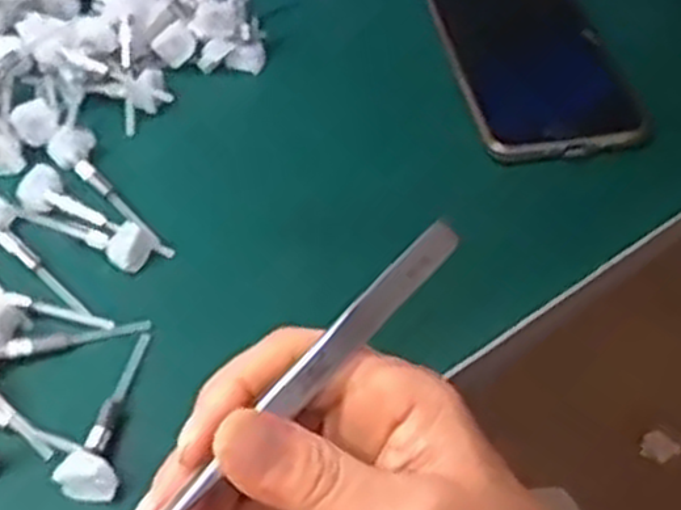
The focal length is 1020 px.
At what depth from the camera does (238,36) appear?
48.8 cm

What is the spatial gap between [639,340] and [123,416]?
0.813 m

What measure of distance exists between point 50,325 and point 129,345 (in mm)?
31

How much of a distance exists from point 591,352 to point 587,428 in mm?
99

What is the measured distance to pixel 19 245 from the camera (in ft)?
1.348

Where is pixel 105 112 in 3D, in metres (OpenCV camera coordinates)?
(-0.106, -0.065, 0.468)

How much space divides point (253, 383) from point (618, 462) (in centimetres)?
93.6

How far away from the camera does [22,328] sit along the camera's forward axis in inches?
15.23

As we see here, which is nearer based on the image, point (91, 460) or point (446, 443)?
point (446, 443)

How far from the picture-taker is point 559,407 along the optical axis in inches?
44.71

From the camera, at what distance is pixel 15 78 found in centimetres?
46.2

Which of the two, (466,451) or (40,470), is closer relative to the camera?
(466,451)

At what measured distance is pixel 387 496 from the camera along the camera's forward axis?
0.265 metres

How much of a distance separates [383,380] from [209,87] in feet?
0.797

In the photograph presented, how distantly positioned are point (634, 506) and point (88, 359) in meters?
0.912

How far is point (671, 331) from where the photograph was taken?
1.058 metres

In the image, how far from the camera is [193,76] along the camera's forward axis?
0.487m

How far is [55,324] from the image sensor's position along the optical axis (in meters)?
0.388

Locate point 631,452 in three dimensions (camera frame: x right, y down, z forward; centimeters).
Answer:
(32.6, 22.2, 112.8)

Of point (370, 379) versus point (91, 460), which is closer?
point (370, 379)

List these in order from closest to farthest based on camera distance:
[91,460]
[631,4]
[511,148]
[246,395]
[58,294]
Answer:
[246,395], [91,460], [58,294], [511,148], [631,4]

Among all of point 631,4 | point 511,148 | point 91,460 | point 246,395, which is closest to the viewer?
point 246,395

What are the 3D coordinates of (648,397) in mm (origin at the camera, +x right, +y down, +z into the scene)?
(337, 156, 1101)
